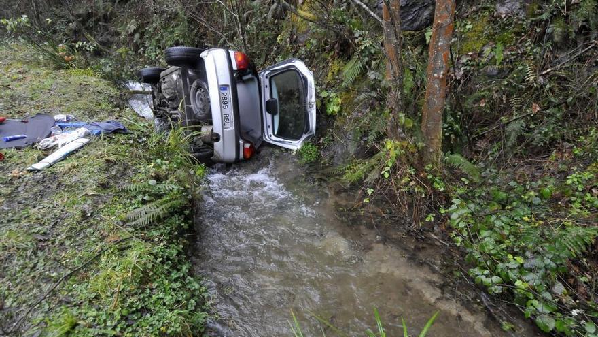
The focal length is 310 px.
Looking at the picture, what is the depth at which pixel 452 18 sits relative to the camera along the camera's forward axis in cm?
303

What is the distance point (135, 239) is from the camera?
8.97 feet

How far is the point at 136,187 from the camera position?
131 inches

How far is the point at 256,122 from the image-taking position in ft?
16.9

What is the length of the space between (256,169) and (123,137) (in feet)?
6.56

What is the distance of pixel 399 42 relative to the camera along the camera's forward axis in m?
3.29

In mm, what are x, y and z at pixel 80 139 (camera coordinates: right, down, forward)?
(-2876, -376, 4086)

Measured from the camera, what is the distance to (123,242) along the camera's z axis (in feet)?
8.85

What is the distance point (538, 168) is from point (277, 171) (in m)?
3.34

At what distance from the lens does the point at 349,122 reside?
14.9 feet

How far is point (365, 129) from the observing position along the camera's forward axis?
13.8ft

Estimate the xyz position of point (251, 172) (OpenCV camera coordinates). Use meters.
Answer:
(-0.77, 0.07, 5.07)

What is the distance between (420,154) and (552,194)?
1.20m

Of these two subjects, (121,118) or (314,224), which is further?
(121,118)

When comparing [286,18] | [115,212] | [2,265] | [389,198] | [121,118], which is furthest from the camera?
[286,18]

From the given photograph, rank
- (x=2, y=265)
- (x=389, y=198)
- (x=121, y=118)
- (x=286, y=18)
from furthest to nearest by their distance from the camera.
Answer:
(x=286, y=18)
(x=121, y=118)
(x=389, y=198)
(x=2, y=265)

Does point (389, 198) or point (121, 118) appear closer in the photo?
point (389, 198)

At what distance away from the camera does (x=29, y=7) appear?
10539 millimetres

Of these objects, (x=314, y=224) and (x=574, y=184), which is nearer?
(x=574, y=184)

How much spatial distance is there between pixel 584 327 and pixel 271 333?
212 centimetres

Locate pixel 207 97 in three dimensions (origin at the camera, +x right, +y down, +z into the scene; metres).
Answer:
(-1.37, -1.07, 4.65)

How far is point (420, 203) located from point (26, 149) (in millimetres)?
4911

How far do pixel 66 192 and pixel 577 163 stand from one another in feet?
16.5
